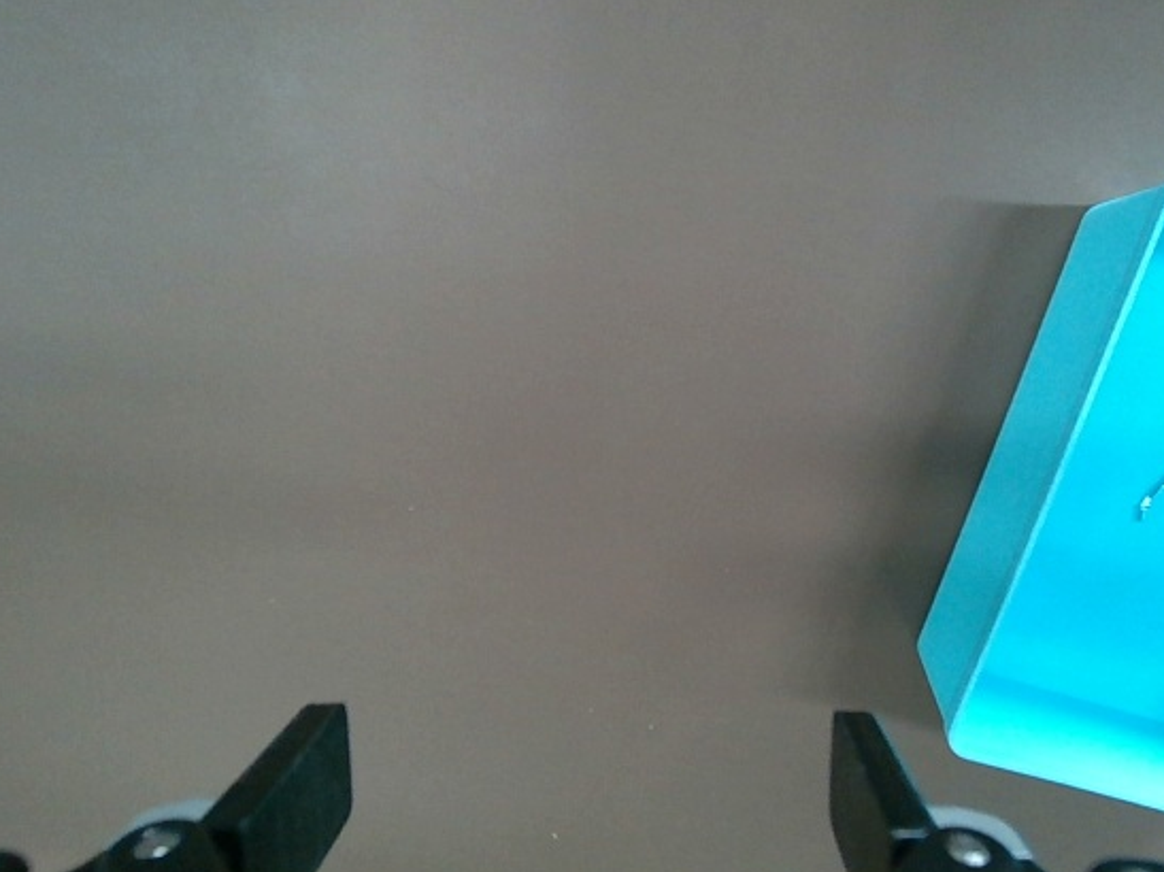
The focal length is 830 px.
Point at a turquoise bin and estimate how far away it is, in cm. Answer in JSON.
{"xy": [1126, 632], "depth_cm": 53.8}
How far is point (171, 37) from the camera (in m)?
0.48
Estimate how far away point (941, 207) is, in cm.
48.7
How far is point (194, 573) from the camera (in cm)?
54.5
